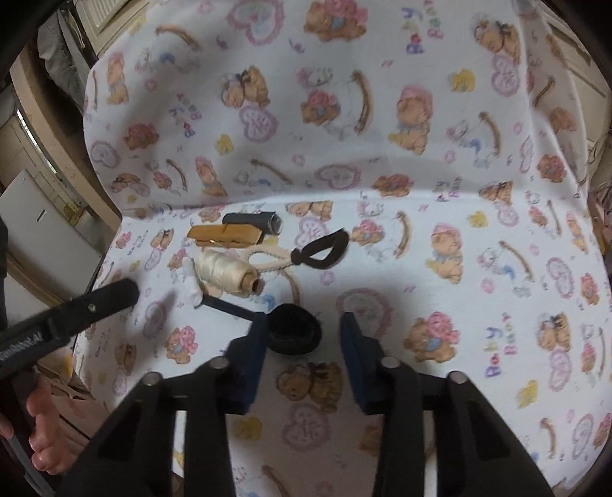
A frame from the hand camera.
Query: Check: point column 487, row 297 nearer than 20 cm to camera?
Result: Yes
Query: Find the depth of point column 263, row 58. Give it in cm. Leave out the unit.
Result: 9.6
Query: Distance of point column 373, row 347 from the lens (cm)? Leave out the unit.
Result: 8.7
Query: From this vantage point, how far off is point column 413, row 241 (cm)? Leave out the unit.
Result: 14.8
